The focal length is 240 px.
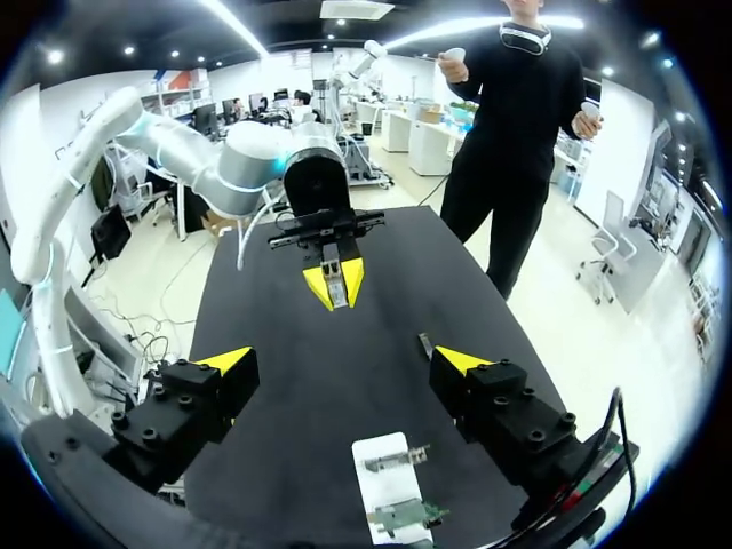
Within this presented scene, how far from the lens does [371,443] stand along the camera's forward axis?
0.279 meters

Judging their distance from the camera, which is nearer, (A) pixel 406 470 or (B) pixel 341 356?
(A) pixel 406 470

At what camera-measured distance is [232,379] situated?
87 mm

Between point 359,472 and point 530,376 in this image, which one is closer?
point 359,472

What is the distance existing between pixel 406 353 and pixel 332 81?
7.732 ft

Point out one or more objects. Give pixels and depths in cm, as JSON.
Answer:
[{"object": "holder", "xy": [387, 459], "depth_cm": 24.4}]

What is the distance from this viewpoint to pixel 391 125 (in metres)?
3.327

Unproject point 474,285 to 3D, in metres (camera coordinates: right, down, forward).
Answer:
(0.275, 0.042, 0.499)

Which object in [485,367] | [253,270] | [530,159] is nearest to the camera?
[485,367]

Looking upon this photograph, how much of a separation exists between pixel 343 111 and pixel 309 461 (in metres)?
5.896

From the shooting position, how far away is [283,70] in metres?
4.042

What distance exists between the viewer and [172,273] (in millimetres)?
1646

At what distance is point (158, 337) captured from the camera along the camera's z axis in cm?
119.2

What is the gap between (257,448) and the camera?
0.881 feet

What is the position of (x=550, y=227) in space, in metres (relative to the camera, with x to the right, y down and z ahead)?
(2.341, -0.472, 2.120)

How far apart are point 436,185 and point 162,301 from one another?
308.7 centimetres

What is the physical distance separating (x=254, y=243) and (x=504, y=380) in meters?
0.656

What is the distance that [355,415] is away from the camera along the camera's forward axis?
317 millimetres
